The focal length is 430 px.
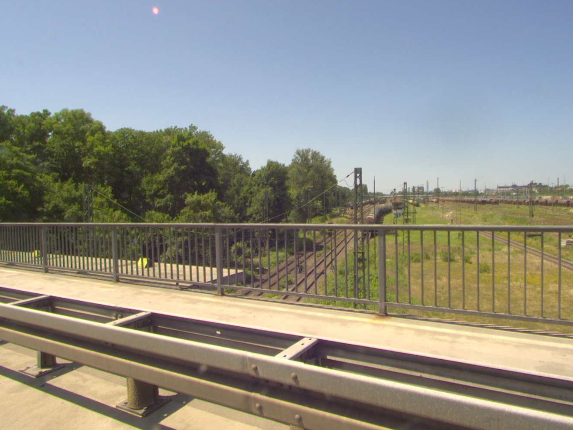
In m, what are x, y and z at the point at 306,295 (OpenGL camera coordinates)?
(2.09, -8.05, -44.68)

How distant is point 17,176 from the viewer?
4636 cm

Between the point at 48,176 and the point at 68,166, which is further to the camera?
the point at 68,166

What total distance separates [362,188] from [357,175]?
80 centimetres

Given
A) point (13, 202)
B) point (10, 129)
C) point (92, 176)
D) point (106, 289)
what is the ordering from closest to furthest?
1. point (106, 289)
2. point (13, 202)
3. point (10, 129)
4. point (92, 176)

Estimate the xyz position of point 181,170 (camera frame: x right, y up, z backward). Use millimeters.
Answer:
(-16465, 6711, -65825)

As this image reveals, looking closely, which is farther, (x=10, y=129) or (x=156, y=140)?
(x=156, y=140)

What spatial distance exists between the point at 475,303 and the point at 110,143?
5534 cm

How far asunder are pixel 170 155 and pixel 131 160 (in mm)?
8063

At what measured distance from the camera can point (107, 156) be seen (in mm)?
61393

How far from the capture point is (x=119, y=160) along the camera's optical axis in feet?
252

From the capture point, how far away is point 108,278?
762cm

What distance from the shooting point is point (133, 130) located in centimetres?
7458

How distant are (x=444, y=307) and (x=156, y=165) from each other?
177ft

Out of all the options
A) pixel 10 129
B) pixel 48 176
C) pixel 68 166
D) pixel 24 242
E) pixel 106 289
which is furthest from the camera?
pixel 68 166

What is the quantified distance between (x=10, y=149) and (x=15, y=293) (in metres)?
50.2

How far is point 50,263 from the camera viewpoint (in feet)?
27.7

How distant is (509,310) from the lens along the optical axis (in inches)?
1414

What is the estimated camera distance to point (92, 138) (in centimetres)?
6006

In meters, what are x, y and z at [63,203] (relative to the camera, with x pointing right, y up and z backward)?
(-25.33, 1.27, -47.26)

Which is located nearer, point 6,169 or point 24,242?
point 24,242

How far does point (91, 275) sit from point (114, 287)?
1399 mm

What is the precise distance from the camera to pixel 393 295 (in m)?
38.4
